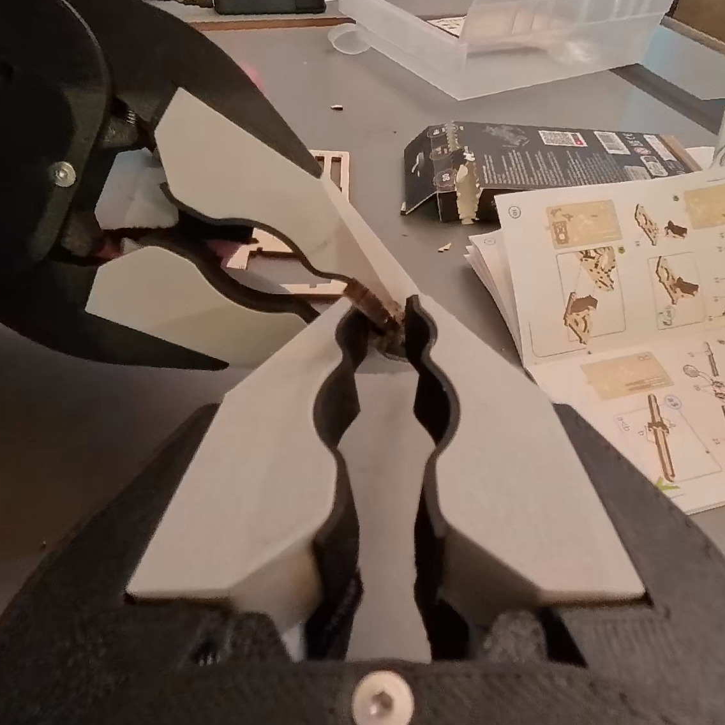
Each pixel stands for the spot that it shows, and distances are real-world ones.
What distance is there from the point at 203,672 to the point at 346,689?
0.015m

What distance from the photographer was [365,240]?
0.148m

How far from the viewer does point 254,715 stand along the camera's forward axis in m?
0.050

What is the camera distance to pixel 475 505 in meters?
0.074

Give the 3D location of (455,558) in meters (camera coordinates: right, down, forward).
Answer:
(0.013, 0.027, 0.070)

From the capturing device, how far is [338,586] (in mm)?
183

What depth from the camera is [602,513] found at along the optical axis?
0.237 feet

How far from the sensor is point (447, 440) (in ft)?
0.296

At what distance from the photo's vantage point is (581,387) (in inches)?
9.64

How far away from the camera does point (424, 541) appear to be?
191mm

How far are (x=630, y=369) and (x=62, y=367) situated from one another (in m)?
0.275

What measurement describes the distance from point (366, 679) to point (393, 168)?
0.374 metres

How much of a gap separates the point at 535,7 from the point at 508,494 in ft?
1.632

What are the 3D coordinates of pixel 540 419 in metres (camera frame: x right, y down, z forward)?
(0.032, 0.010, 0.089)

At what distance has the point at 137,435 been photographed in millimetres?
226

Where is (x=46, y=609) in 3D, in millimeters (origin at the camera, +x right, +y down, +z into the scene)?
(-37, 29, 64)
